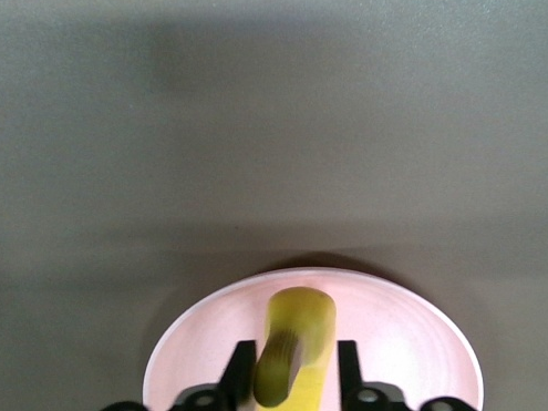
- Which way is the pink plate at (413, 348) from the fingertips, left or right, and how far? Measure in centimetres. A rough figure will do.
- Maybe 6cm to the right.
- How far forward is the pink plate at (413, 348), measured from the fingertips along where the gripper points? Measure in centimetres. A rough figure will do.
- It's 8cm.
